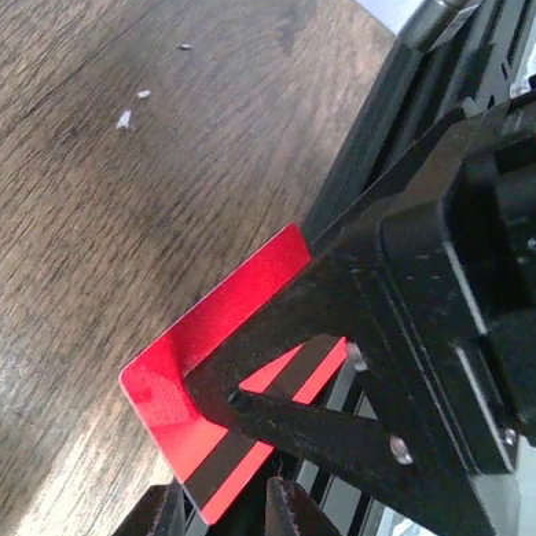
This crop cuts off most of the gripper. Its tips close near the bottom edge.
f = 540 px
The sideways correction needed to align the end effector with the red credit card near column 212, row 459 is 0.4cm to the left.
Along the tool axis, the red credit card near column 212, row 459 sits beyond the tool tip by 4.9cm.
